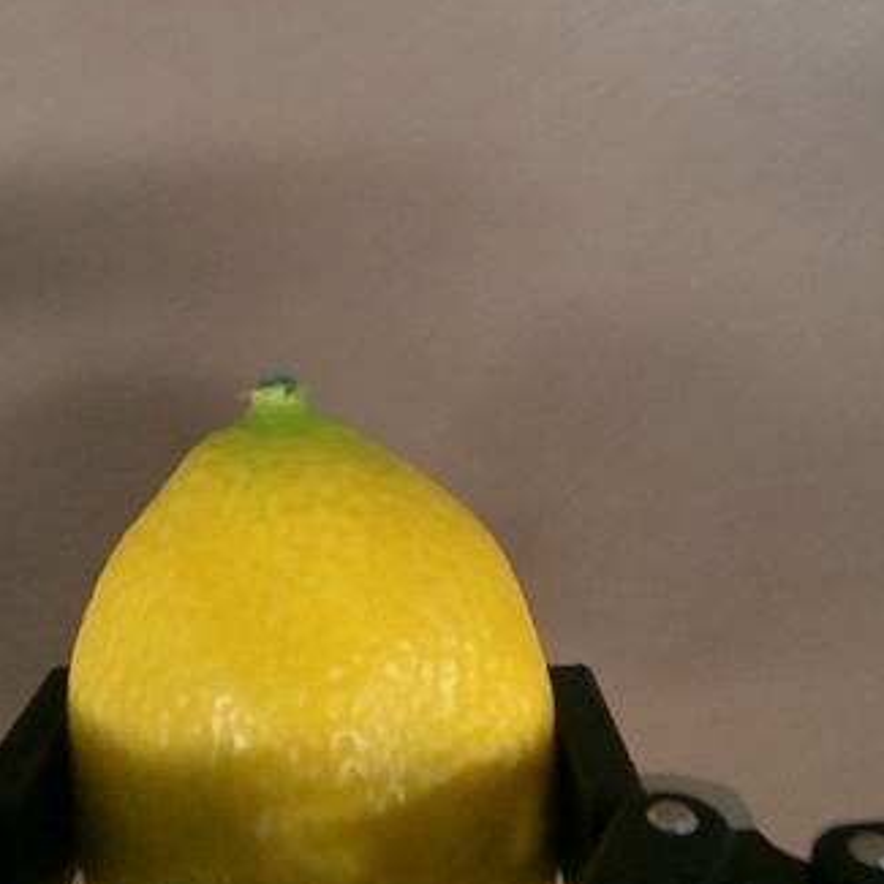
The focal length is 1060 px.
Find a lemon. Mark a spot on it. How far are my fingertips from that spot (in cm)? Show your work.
Where the fingertips would meet: pixel (323, 703), depth ≈ 16.4 cm
Lemon: pixel (311, 708), depth ≈ 11.3 cm
Forward = object depth − fingertip depth = 11.3 − 16.4 = -5.1 cm
Right of the fingertips ≈ 0.2 cm
Down from the fingertips ≈ -1.8 cm
Straight-line distance = √(forward² + right² + down²) = √((-5.1)² + 0.2² + (-1.8)²) = 5.4 cm
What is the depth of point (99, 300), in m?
0.219
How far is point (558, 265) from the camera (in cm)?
21.7
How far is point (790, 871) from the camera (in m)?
0.109
